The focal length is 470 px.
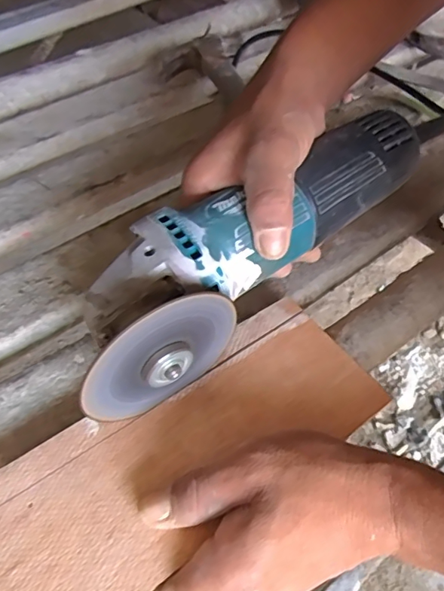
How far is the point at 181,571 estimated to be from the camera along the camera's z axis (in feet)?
0.758

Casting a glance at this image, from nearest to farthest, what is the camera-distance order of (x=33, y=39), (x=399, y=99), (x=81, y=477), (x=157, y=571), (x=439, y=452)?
(x=157, y=571) → (x=81, y=477) → (x=399, y=99) → (x=33, y=39) → (x=439, y=452)

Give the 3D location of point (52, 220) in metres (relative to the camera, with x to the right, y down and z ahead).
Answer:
(-0.152, -0.067, 0.424)

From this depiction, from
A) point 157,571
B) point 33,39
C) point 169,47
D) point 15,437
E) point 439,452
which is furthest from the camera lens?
point 439,452

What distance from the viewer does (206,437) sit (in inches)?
10.89

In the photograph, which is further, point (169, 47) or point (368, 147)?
point (169, 47)

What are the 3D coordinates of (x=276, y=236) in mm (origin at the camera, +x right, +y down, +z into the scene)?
(31, -33, 266)

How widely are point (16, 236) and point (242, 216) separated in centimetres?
23.7

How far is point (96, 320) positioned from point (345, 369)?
160mm

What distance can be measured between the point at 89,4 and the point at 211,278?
2.852 feet

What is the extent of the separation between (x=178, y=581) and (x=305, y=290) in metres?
0.215

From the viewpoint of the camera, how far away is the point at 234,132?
28.0 cm

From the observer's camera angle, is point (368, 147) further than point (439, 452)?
No

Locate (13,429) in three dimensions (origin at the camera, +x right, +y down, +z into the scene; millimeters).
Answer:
(-130, 84, 296)

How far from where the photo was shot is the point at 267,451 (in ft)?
0.773

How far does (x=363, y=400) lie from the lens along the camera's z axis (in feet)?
0.953

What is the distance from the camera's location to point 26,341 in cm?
34.6

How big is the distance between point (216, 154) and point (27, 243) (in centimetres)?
22.1

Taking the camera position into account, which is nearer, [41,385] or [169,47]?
[41,385]

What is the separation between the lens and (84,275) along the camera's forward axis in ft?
1.235

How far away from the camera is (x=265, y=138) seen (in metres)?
0.263

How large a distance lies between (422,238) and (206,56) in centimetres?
31.1

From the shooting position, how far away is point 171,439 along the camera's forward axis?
27.6 cm
